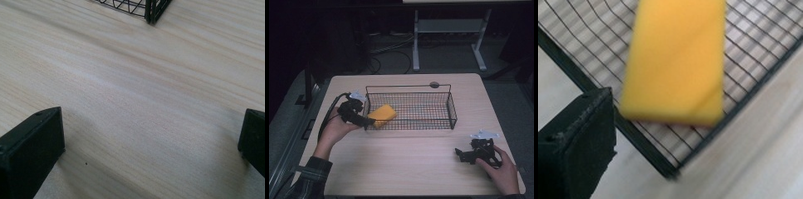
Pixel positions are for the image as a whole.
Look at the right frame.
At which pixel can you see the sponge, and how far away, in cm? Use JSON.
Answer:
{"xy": [675, 52], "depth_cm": 19.3}

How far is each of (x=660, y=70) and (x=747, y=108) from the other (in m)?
0.075

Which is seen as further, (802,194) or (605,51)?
(605,51)

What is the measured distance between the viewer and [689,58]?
0.191 m

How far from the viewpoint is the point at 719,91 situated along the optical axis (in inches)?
7.24

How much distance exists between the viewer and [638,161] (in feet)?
0.678

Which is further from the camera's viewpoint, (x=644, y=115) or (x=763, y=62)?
(x=763, y=62)

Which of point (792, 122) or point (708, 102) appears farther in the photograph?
point (792, 122)

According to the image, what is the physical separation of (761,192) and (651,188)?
0.079 m

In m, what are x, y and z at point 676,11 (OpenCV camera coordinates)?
(0.005, -0.067, 0.202)

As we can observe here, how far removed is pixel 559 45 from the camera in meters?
0.239

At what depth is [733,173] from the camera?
198 mm

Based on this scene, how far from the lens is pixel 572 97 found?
0.226 metres

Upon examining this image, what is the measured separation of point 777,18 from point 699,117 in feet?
0.400

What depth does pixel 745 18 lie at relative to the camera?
0.230m

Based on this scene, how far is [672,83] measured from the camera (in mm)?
187

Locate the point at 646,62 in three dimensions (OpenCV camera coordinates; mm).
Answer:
(-16, -26, 193)

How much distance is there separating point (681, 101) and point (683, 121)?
0.044ft
